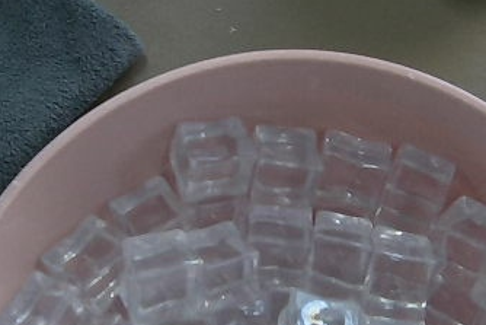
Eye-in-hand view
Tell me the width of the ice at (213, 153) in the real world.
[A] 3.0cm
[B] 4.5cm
[A] 3.0cm
